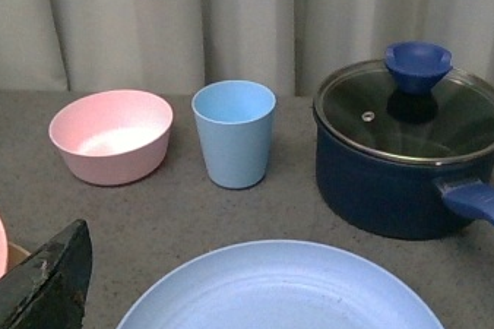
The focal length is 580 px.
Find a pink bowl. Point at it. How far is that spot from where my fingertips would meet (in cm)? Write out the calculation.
Where the fingertips would meet: pixel (316, 235), depth ≈ 10.0 cm
Pink bowl: pixel (110, 135), depth ≈ 62.4 cm
Ahead = object depth - fingertip depth = 62.4 - 10.0 = 52.4 cm
Right of the fingertips ≈ -18.0 cm
Down from the fingertips ≈ 1.0 cm
Distance = √(ahead² + right² + down²) = √(52.4² + (-18.0)² + 1.0²) = 55.4 cm
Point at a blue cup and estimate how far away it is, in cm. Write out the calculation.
Position in the image: (238, 98)
Opposite edges: (233, 81), (233, 187)
Span in pixels = 187 - 81 = 106 px
Physical span ≈ 10.5 cm
Distance from the camera = focal length · physical span / span in pixels = 580 · 10.5 / 106 = 57.5 cm
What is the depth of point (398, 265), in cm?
47.8
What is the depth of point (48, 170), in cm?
58.9
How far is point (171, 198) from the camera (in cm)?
55.1
